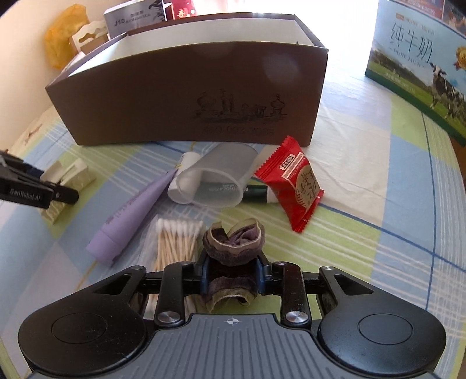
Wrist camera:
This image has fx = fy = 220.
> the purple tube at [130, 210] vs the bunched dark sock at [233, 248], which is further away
The purple tube.
